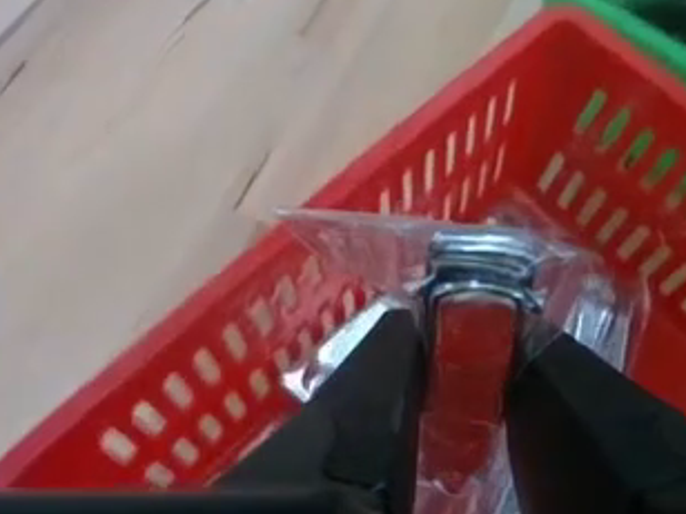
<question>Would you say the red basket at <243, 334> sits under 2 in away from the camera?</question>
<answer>no</answer>
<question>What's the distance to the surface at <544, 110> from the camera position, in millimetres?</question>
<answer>177 mm</answer>
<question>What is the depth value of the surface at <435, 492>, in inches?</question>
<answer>6.7 in</answer>
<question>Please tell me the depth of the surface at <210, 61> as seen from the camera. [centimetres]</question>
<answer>22.1 cm</answer>
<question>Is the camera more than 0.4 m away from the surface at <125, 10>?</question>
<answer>no</answer>
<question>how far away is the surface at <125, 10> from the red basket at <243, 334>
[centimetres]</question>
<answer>13.3 cm</answer>
